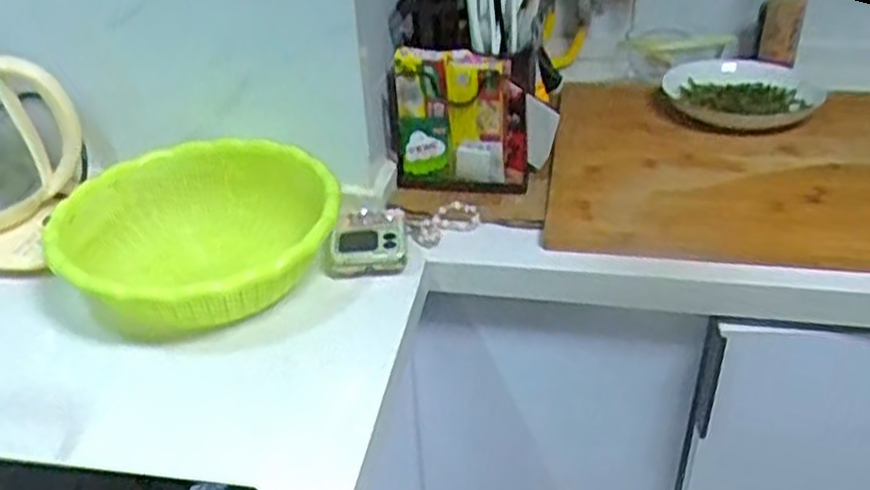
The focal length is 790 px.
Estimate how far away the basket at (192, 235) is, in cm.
75.5
